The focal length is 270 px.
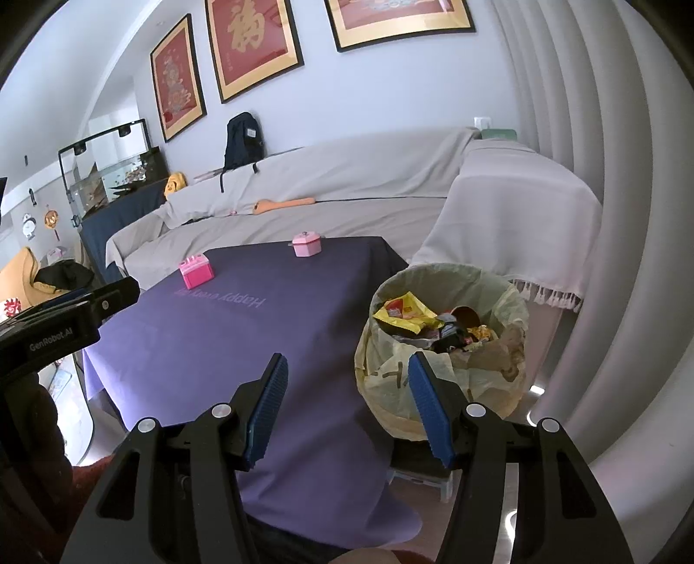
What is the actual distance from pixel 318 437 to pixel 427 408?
0.636 ft

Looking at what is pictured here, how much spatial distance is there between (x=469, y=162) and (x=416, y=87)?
32.80 inches

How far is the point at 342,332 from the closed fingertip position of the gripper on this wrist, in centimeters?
22.2

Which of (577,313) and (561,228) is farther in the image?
(577,313)

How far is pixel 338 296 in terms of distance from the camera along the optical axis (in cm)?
39.7

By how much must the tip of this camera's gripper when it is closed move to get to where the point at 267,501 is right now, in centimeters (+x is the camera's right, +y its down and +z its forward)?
(-7.3, 15.1, 4.9)

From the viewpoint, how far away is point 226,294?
1.561 feet

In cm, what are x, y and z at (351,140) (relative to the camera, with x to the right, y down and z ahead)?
(1.7, -67.0, 105.4)

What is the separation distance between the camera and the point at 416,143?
36.90 inches

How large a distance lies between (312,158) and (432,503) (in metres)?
1.390

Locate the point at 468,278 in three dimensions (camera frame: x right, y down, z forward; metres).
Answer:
(0.195, -0.021, 0.405)

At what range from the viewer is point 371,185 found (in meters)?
1.084

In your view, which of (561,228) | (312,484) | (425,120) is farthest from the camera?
(425,120)

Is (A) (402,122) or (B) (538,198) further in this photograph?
(A) (402,122)

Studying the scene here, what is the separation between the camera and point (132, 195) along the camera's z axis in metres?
1.652

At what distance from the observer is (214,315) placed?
412mm

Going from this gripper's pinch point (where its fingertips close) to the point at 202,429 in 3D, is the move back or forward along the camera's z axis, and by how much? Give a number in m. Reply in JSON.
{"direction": "back", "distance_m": 0.065}

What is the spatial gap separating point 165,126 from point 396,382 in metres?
2.720

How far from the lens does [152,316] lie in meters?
0.449

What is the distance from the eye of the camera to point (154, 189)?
183.3cm

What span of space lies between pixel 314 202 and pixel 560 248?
102.6 cm

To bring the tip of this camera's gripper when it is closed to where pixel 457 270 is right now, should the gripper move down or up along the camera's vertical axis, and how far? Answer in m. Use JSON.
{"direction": "up", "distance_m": 0.071}

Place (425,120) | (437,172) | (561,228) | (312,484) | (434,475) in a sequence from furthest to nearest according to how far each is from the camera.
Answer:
(425,120)
(437,172)
(434,475)
(561,228)
(312,484)

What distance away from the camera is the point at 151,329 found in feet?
1.336

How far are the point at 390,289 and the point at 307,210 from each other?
759 millimetres

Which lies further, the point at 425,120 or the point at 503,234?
the point at 425,120

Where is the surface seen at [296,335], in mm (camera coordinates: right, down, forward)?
(-65, 55, 332)
